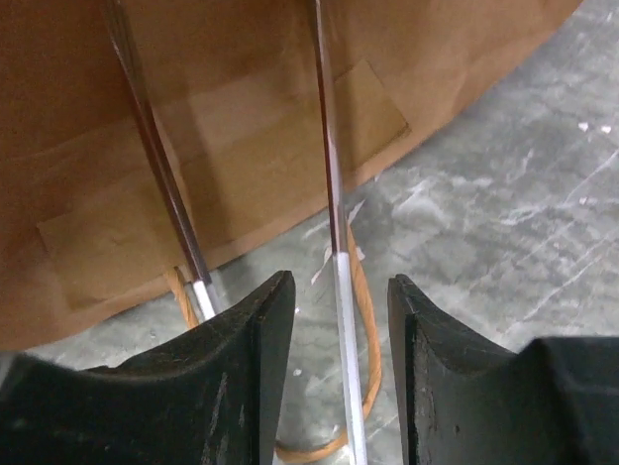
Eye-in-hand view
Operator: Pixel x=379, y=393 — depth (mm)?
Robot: Close to 173 millimeters.
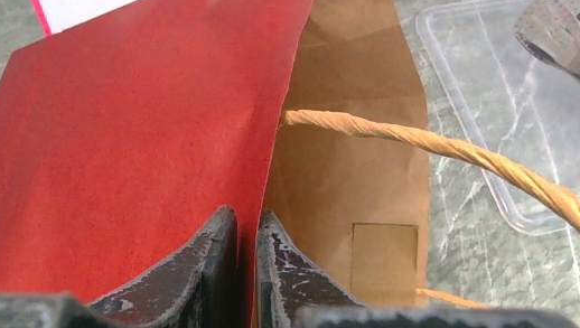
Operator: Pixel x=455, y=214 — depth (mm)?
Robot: Close to 415 millimeters.
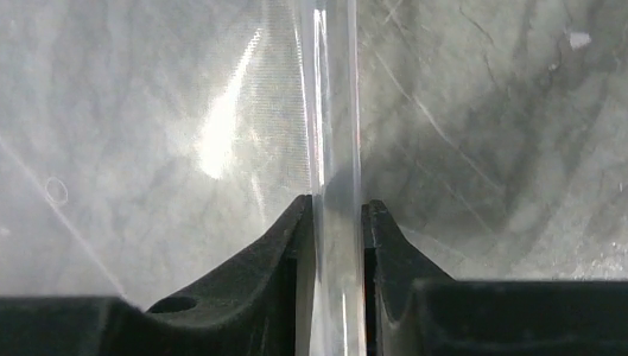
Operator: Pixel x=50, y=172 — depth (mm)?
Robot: Close to 200 millimeters.
